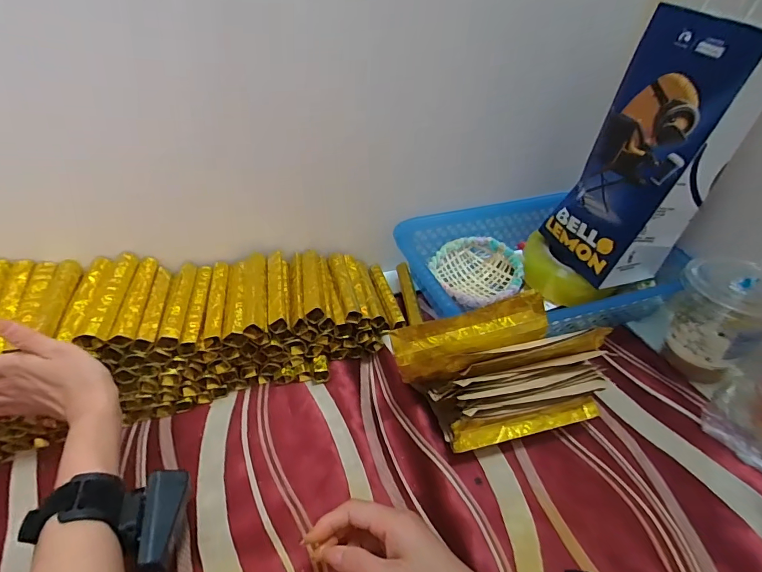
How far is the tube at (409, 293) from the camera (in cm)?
56.0
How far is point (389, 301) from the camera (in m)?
0.562
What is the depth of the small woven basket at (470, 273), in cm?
57.2
